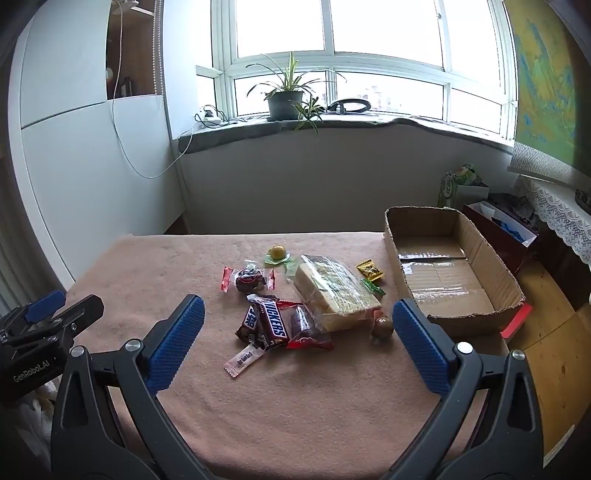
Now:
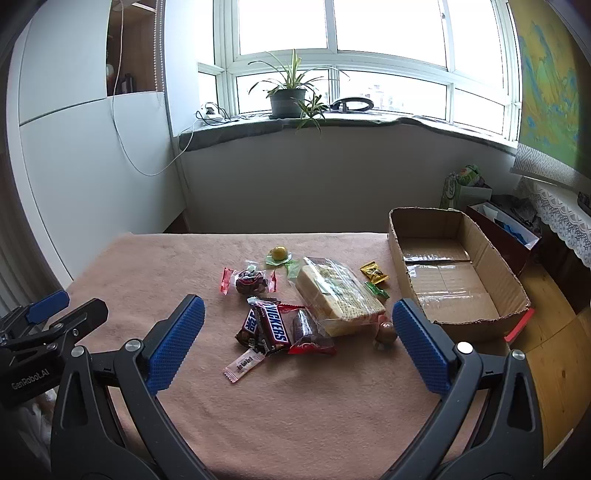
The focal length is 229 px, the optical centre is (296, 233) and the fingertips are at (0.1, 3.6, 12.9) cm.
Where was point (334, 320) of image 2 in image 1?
[330, 315]
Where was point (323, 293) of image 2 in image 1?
[320, 289]
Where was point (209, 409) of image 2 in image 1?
[210, 403]
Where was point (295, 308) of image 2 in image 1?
[293, 304]
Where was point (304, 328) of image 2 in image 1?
[302, 323]
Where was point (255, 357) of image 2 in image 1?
[255, 352]
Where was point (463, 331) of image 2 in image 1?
[457, 325]
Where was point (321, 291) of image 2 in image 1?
[318, 287]
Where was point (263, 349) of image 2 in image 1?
[263, 344]
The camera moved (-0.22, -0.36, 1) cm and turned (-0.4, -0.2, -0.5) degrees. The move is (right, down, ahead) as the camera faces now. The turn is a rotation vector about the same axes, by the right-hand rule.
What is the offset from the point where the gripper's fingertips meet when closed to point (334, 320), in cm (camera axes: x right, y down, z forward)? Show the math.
Same point in image 1: (330, 315)
Lens distortion: small
Without the rotation = (330, 315) rotated by (0.4, 0.2, 0.5) degrees = (330, 314)
Parallax in y = 314 − 320 = -6 px, too small to triangulate
Depth by eye ≈ 22.2 cm
Right of the camera ≈ 3.8 cm
Down from the camera ≈ 9.0 cm
From the fingertips = (right, down, depth) − fingertips = (3.8, 9.0, 22.2) − (0.1, 3.6, 12.9) = (3.7, 5.4, 9.3) cm
Would closing now pinch that exact spot? no
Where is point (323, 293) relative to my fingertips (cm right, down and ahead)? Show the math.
Same point in image 1: (320, 289)
Lens distortion: small
Without the rotation = (320, 289) rotated by (0.4, 0.2, 0.5) degrees = (320, 288)
Parallax in y = 288 − 293 = -5 px, too small to triangulate
Depth by eye ≈ 24.6 cm
Right of the camera ≈ 2.9 cm
Down from the camera ≈ 6.6 cm
From the fingertips = (right, down, depth) − fingertips = (2.9, 6.6, 24.6) − (0.1, 3.6, 12.9) = (2.8, 3.0, 11.7) cm
Would closing now pinch that exact spot? no
